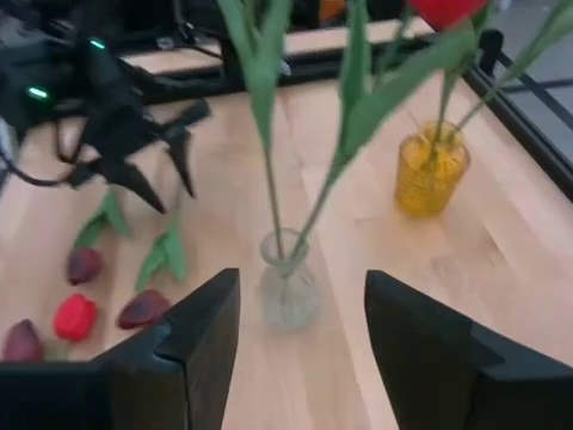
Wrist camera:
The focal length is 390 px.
Input: Do you need to move left to be aligned with the maroon tulip at (143, 311)?
(A) No (B) Yes
Output: B
Input: Which side would I find the yellow vase on relative to my fingers, left or right?
(A) right (B) left
Output: A
Input: In the wrist view, how should the gripper be shifted to sit in line with the red tulip at (78, 309)?
(A) 19.8 centimetres to the right and 16.1 centimetres up (B) 19.8 centimetres to the left and 16.1 centimetres down (C) 19.8 centimetres to the left and 16.1 centimetres up (D) 19.8 centimetres to the right and 16.1 centimetres down
Output: B
Input: Would the jaws have to travel up or down in the wrist-cam image to be aimed directly at the maroon tulip at (143, 311)?
(A) up (B) down
Output: B
